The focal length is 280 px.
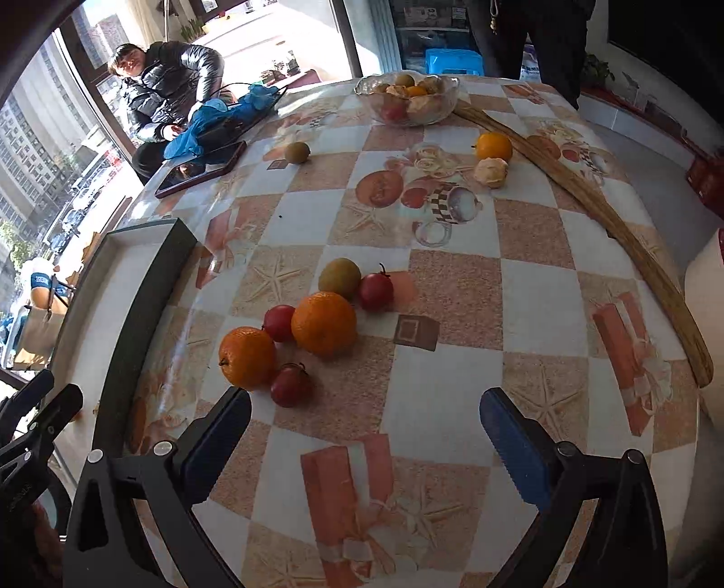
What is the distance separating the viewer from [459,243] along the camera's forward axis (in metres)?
0.184

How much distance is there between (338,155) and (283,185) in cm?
6.7

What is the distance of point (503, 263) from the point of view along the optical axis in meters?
0.172

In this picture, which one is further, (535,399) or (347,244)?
(347,244)

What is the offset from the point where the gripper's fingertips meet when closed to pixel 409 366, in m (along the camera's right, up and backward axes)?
(0.024, 0.004, -0.024)

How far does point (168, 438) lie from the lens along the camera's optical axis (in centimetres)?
15.4

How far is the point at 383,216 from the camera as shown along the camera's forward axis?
20.8 centimetres

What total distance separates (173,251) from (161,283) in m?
0.032

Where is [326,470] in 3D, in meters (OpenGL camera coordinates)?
(-0.021, -0.089, -0.134)

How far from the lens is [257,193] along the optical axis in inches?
10.07

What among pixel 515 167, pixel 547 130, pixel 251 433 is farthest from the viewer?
pixel 547 130

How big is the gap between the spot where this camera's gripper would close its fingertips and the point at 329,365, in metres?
0.039

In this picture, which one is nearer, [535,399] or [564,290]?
[535,399]

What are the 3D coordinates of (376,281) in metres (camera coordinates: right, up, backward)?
(0.007, 0.016, -0.161)

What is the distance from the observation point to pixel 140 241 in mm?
265

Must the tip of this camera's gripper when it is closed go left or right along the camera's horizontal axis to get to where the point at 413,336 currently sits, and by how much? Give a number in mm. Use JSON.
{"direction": "right", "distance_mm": 27}

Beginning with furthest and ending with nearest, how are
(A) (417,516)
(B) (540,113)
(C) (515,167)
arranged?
1. (B) (540,113)
2. (C) (515,167)
3. (A) (417,516)

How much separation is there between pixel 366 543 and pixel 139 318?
23.8 cm

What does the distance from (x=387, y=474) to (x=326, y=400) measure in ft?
0.177

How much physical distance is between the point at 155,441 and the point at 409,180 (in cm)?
30.3

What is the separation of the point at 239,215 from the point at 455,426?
0.257 metres

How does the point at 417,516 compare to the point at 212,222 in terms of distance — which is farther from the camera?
the point at 212,222

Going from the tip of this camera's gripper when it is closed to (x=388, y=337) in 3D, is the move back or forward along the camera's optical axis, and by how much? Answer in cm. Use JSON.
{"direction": "forward", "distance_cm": 3.5}

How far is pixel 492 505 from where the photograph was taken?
109 mm

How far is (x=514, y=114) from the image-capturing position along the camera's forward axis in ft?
0.871

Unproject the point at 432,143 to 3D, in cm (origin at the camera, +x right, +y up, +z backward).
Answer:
(7.0, 17.3, -24.8)

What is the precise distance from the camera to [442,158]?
0.764 ft
